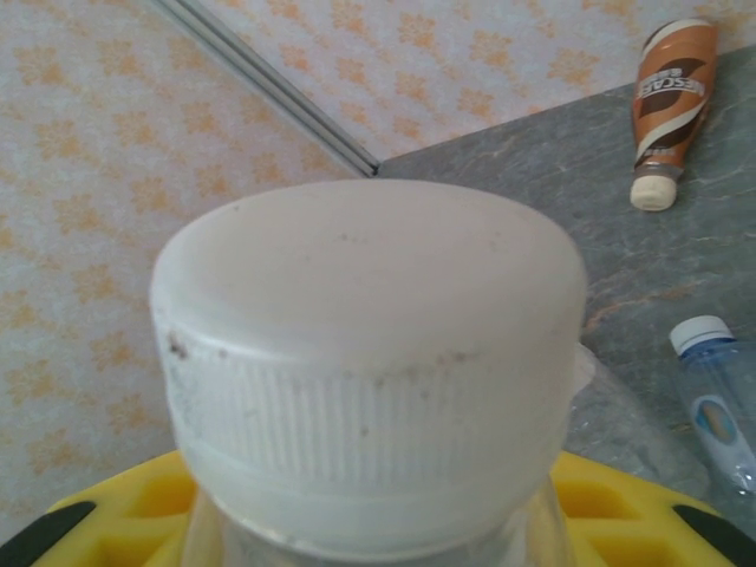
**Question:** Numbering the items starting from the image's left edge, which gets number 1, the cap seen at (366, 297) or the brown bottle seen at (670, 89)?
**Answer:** the cap

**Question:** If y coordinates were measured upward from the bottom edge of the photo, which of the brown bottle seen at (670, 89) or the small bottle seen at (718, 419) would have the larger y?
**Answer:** the brown bottle

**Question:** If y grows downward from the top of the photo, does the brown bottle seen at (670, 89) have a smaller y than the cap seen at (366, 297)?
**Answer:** yes

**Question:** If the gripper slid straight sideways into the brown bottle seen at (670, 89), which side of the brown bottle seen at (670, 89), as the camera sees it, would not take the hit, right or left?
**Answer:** right

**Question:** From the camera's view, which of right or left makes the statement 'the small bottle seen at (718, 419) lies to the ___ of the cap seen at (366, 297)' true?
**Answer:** right

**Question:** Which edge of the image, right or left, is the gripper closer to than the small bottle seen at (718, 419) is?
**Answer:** left

